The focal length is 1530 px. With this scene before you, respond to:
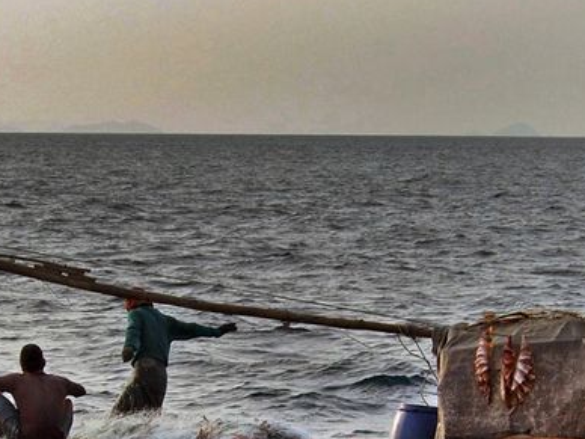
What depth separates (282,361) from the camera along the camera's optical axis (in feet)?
87.8

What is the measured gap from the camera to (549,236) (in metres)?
62.4

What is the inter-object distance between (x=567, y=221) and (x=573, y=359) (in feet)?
204

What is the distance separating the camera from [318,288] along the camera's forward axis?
40785mm

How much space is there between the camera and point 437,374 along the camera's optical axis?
39.0 ft

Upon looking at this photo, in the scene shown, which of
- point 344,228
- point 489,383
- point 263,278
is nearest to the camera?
point 489,383

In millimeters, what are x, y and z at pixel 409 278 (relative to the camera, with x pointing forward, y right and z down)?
(43601, 3281, 1669)

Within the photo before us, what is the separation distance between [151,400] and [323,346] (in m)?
14.8

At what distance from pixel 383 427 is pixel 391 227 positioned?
1856 inches

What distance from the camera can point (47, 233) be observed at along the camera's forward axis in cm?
6248

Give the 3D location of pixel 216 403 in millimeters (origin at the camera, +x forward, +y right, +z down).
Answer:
(22631, -1128, 2734)

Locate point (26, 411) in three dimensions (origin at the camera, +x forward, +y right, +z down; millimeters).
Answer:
(12001, -2114, 1524)

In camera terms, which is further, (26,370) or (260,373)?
(260,373)

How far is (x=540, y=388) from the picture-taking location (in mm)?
11514

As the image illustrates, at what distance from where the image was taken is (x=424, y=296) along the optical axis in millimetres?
38379

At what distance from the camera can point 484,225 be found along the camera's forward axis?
6946 cm

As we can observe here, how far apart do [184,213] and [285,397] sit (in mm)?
52389

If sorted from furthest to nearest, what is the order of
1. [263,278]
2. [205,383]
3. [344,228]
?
[344,228] > [263,278] > [205,383]

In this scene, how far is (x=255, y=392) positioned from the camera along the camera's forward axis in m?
23.5

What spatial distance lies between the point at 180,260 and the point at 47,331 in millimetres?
19835

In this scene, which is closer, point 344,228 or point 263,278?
point 263,278

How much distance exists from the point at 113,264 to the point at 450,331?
3552cm
